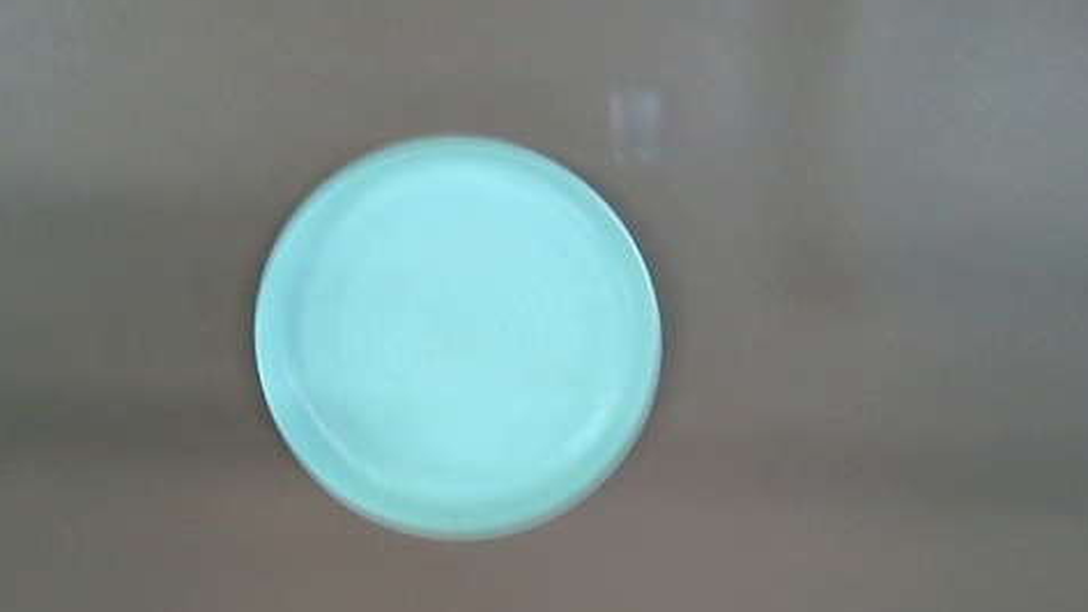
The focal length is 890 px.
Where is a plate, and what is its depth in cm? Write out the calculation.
Location: (461, 327)
Edge pixels: (256, 337), (659, 337)
Span in the image = 659 − 256 = 403 px
Physical span ≈ 18.8 cm
Depth = focal length × physical span ÷ span in the image = 890 × 18.8 ÷ 403 = 41.5 cm
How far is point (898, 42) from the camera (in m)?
0.387
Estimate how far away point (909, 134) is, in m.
0.399
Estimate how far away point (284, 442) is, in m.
0.440
